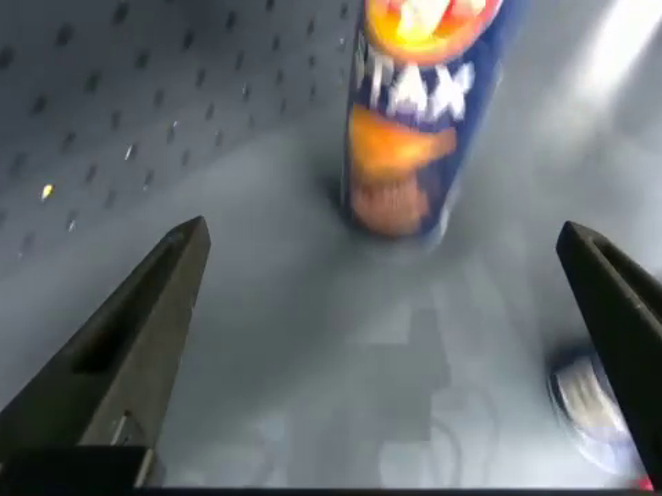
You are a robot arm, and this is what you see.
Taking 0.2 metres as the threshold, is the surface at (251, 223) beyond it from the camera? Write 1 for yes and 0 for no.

1

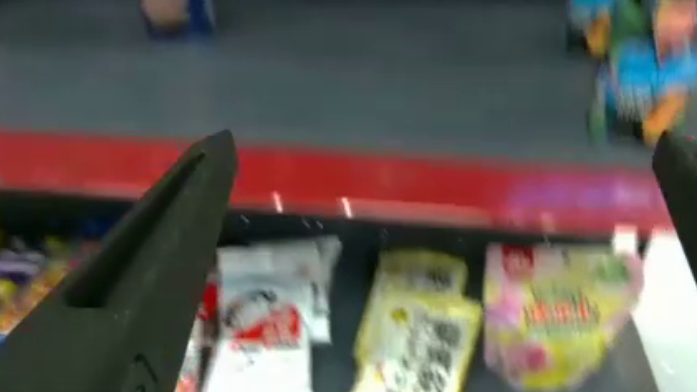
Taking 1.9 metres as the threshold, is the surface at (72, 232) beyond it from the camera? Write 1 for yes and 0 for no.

0

